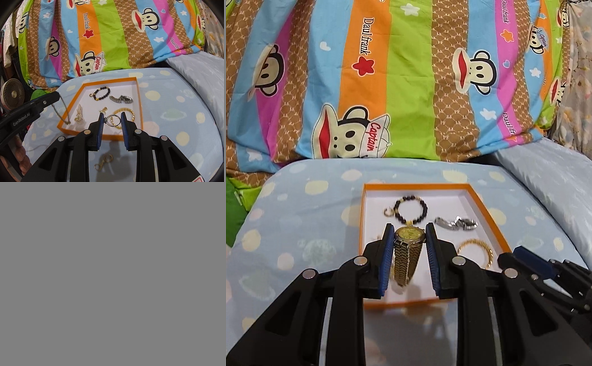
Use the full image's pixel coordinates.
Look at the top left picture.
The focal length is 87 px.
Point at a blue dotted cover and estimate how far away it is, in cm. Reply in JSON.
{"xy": [175, 112], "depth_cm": 17.4}
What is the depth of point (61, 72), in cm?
55.8
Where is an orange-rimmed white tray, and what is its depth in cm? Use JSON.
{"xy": [140, 98], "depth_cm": 20.5}
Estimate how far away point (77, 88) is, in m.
0.378
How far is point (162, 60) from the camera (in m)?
0.384
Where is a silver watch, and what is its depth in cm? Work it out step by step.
Location: (121, 99)
Edges: (109, 98), (133, 99)
Size in pixels = sqrt((133 - 109)**2 + (99 - 98)**2) = 24 px
Actual size ~ 7.0 cm
Distance = focal length * actual size / size in pixels = 87 * 7.0 / 24 = 25.4 cm
